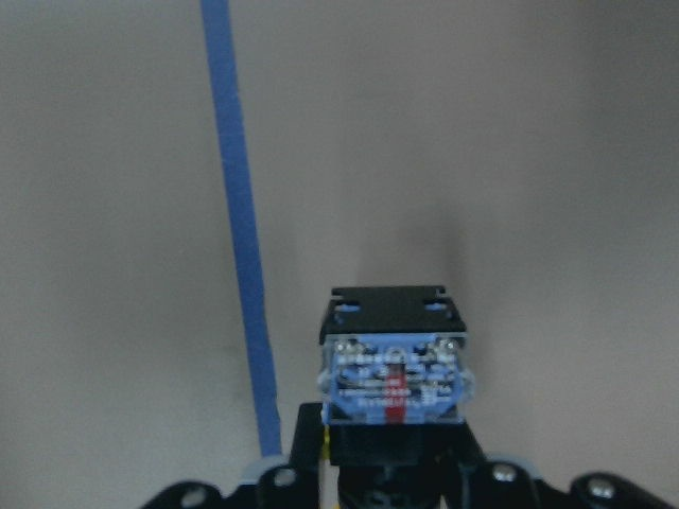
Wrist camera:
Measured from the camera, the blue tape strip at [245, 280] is 188 millimetres away.
